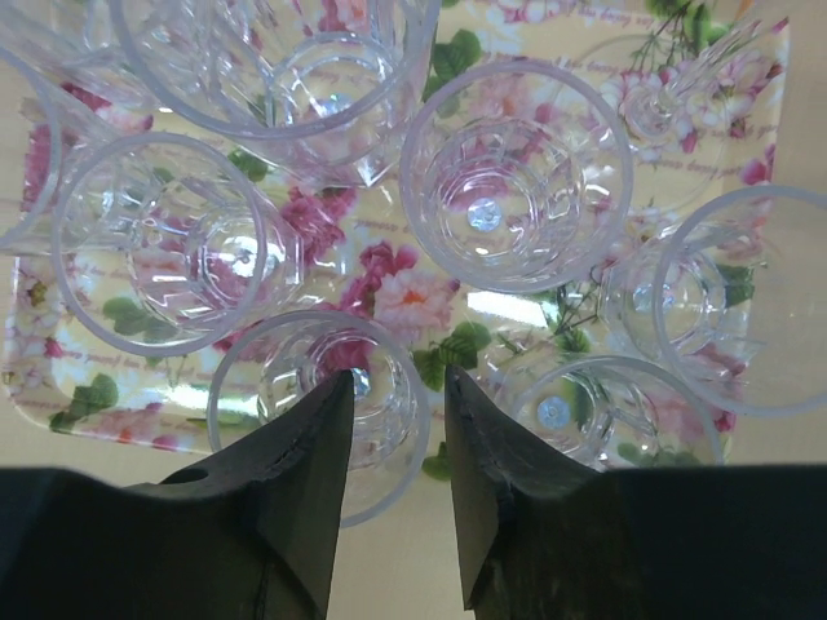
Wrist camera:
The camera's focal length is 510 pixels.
Is the flowered tray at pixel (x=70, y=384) less than 9.8 cm from where the fingers end?
[A] Yes [B] No
Answer: [B] No
